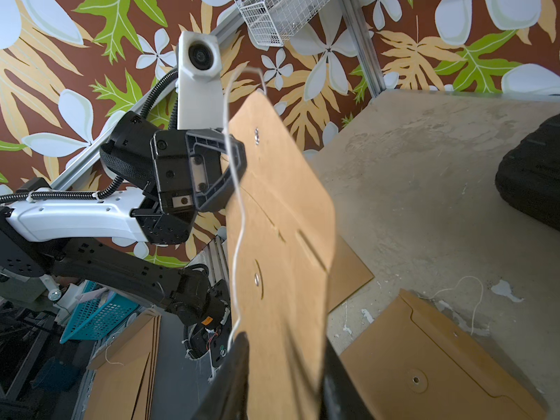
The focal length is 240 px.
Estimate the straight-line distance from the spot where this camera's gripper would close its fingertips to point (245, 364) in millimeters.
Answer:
16

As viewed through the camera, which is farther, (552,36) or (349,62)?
(349,62)

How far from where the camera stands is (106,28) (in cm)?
51.1

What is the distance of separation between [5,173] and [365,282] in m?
0.83

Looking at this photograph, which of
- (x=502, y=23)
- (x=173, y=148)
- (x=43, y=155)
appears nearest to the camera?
(x=173, y=148)

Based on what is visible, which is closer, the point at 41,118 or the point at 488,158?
the point at 488,158

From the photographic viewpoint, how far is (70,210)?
307mm

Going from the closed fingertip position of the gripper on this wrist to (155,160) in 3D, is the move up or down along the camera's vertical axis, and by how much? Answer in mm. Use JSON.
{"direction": "up", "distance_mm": 91}

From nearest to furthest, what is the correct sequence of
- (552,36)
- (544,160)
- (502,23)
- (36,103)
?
1. (544,160)
2. (552,36)
3. (502,23)
4. (36,103)

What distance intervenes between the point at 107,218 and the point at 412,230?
19.21 inches

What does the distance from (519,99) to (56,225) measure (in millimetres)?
844

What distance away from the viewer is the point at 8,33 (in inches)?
18.11

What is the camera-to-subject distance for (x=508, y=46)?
0.46 m

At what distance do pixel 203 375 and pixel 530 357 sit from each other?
1.750 ft

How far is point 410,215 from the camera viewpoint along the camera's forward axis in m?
0.45

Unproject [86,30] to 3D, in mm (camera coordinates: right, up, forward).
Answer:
(-415, 358, 500)

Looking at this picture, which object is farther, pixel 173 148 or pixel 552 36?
pixel 552 36

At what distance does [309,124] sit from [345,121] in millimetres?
151

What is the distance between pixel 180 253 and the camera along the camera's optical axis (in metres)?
0.81

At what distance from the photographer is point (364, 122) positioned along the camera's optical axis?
724mm

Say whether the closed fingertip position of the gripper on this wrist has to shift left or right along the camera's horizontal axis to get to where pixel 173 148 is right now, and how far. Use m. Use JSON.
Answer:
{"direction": "left", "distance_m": 0.093}

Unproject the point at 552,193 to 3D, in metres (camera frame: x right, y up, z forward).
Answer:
(0.331, 0.019, 0.288)

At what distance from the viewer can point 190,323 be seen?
1.640 feet

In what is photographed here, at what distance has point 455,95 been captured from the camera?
0.57m

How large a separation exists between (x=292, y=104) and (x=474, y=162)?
1.638 ft

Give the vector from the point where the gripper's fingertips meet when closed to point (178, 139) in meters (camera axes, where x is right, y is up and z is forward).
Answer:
(-0.089, 0.108, 0.111)

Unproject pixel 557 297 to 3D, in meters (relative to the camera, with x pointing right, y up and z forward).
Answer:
(0.327, -0.096, 0.280)
